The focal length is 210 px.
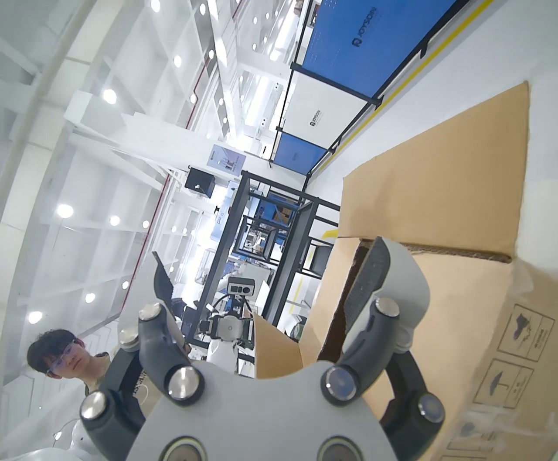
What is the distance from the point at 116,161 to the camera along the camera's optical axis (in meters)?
3.735

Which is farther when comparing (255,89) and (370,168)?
(255,89)

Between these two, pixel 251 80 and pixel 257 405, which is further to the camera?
pixel 251 80

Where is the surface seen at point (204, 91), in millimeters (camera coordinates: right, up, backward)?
(-1647, 3316, -4786)

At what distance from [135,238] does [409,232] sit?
5881mm

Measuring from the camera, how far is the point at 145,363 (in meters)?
0.064

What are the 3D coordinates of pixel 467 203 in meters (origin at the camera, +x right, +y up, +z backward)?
(0.149, 0.022, -0.154)

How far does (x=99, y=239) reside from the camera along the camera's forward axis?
12.767 feet

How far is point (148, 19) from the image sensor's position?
2939mm

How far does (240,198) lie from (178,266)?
5.492m

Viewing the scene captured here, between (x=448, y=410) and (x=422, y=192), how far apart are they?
17.7 centimetres

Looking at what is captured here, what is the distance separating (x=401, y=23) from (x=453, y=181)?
2.484m

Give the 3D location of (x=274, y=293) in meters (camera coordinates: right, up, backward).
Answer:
(0.001, -0.335, -1.144)

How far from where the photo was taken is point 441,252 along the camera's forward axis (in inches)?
6.98

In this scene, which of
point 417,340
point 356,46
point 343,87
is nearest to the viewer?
point 417,340

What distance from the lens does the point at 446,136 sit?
7.05 inches

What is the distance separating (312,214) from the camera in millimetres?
921

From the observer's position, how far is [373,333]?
0.209 feet

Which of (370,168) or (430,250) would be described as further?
(370,168)

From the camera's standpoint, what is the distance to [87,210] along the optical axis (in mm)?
3512

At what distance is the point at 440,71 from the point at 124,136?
4270 millimetres

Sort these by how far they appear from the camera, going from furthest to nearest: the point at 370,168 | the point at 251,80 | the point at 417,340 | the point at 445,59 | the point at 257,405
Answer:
the point at 251,80, the point at 445,59, the point at 370,168, the point at 417,340, the point at 257,405

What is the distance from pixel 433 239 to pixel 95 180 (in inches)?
186.88
